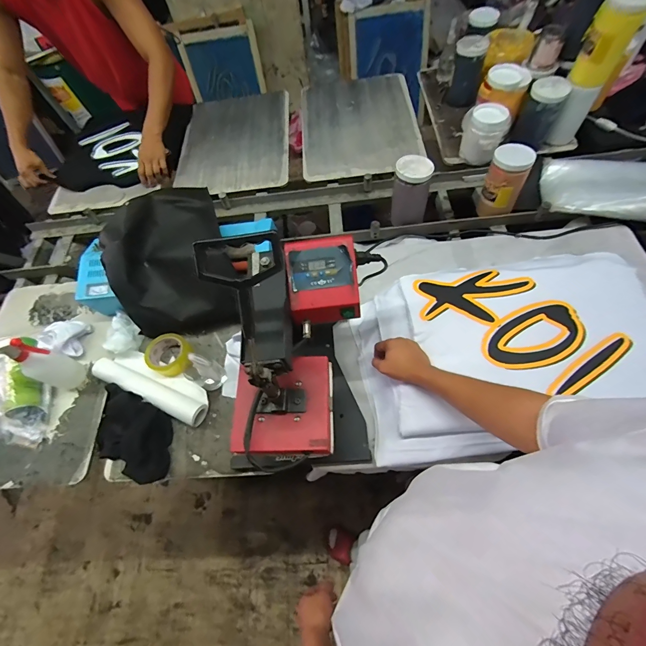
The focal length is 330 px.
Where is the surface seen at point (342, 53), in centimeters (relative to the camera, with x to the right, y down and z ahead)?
(11.8, -164.3, 203.6)

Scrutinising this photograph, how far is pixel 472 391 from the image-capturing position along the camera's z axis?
546 mm

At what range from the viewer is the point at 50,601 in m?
1.30

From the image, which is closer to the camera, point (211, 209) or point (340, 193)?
point (211, 209)

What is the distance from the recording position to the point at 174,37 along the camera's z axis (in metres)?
1.97

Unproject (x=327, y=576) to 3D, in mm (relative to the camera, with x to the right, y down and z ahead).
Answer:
(18, 942, 1239)

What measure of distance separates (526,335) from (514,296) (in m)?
0.09

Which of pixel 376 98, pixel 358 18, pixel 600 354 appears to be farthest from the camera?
pixel 358 18

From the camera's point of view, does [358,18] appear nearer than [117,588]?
No

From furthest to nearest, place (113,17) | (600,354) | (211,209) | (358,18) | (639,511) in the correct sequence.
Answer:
1. (358,18)
2. (113,17)
3. (211,209)
4. (600,354)
5. (639,511)

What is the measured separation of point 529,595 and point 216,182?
1230mm

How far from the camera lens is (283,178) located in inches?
44.23

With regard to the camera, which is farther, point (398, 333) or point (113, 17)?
point (113, 17)

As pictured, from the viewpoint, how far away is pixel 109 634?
1.24 m

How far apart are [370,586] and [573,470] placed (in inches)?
9.78

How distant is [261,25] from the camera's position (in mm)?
2038

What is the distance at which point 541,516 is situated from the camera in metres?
0.24

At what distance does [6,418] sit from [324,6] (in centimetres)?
274.0

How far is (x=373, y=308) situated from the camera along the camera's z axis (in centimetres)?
81.9

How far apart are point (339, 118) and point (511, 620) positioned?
1.39 meters

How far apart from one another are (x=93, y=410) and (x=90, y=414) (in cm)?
1.5

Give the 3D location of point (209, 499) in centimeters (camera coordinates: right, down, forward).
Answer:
(-47.5, 73.7, 139.7)

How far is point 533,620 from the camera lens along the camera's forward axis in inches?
7.68
